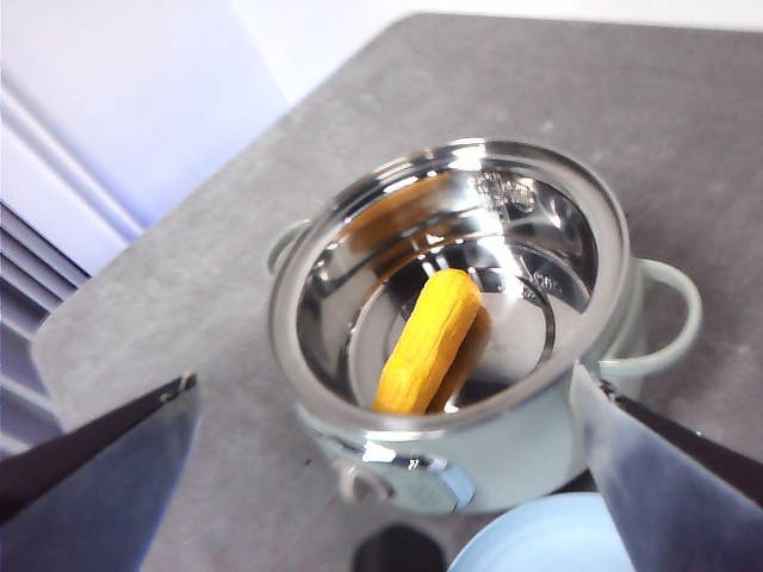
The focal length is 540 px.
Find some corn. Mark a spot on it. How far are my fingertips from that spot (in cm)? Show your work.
Where the fingertips would meet: at (390, 387), depth ≈ 13.4 cm
Corn: at (448, 303), depth ≈ 37.9 cm
Forward = object depth − fingertip depth = 37.9 − 13.4 = 24.5 cm
Right of the fingertips ≈ 4.1 cm
Down from the fingertips ≈ -1.2 cm
Distance = √(forward² + right² + down²) = √(24.5² + 4.1² + (-1.2)²) = 24.9 cm
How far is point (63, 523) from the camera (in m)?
0.080
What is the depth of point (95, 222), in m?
1.301
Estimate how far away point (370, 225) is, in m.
0.428
